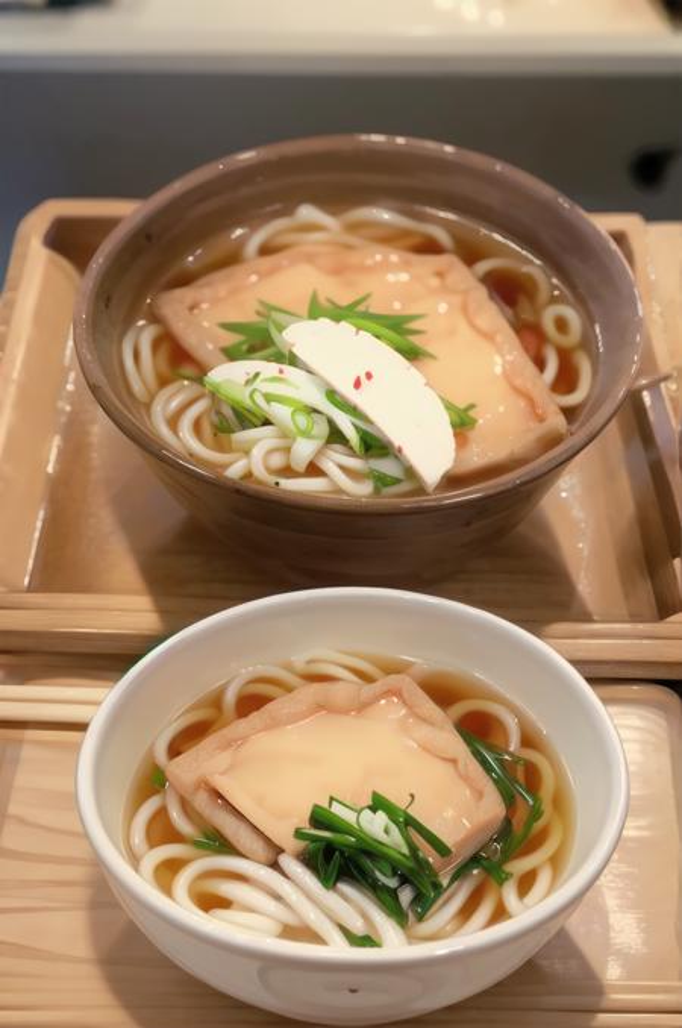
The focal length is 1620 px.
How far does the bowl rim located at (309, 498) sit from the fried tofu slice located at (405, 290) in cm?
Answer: 13.1 cm
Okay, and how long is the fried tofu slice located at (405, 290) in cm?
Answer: 15.6 cm
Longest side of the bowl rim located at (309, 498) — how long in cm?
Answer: 18.9 cm
